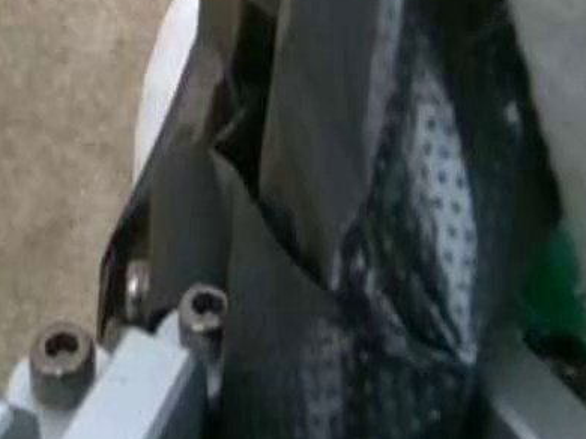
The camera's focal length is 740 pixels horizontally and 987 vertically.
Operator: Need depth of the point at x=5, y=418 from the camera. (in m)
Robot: Maybe 0.075 m.
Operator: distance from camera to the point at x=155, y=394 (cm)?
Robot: It's 7.9 cm away.
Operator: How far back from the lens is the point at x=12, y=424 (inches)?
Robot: About 3.0 in from the camera.
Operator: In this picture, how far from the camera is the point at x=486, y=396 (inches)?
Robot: About 3.3 in from the camera.
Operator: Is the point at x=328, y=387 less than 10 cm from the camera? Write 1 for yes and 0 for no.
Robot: 1
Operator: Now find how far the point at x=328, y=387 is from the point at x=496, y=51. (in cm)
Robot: It comes to 3.0 cm.
